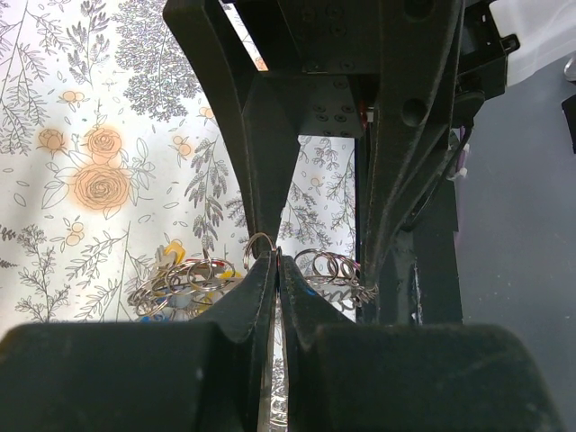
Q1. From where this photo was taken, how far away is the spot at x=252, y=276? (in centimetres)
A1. 11.2 cm.

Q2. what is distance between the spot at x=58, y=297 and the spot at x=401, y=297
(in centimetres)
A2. 29.7 cm.

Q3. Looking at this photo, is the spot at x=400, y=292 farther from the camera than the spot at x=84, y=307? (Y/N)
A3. Y.

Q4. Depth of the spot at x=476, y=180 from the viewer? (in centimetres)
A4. 43.3 cm.

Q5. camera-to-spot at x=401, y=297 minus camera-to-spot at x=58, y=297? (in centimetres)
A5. 9.3 cm.

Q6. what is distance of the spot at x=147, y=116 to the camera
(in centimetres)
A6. 32.0 cm.

